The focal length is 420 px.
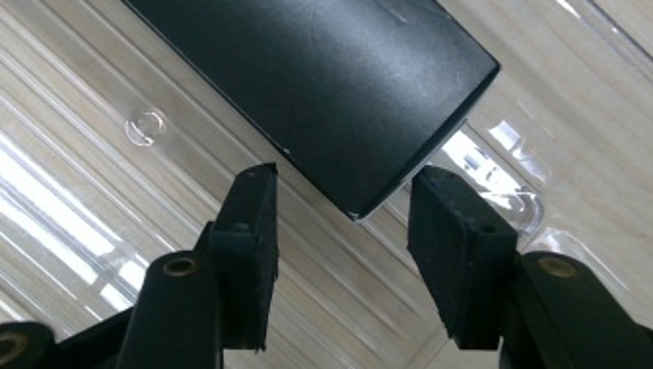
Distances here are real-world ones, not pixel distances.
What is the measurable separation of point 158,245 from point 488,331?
0.11 m

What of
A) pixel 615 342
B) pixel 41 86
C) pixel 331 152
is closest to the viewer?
pixel 615 342

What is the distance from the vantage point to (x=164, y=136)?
0.463ft

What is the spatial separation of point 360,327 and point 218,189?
0.227 feet

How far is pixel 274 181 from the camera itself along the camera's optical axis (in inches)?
3.96

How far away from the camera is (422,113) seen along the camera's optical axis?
9.5 centimetres

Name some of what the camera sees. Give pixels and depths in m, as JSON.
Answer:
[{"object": "box", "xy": [286, 45], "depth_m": 0.092}]

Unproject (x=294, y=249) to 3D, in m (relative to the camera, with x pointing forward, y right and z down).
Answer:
(0.148, -0.011, 0.023)

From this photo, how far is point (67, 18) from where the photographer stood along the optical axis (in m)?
0.14

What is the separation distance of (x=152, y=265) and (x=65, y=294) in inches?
3.70

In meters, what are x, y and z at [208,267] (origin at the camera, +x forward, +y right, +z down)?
(0.069, -0.019, 0.014)

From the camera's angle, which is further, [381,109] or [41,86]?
[41,86]

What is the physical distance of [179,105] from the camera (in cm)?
14.1

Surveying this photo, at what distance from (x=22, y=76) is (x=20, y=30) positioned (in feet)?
0.05

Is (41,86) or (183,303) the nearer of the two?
(183,303)

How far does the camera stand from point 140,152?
140 millimetres

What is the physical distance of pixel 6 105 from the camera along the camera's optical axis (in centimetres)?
13.5

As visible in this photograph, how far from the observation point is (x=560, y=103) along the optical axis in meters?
0.16
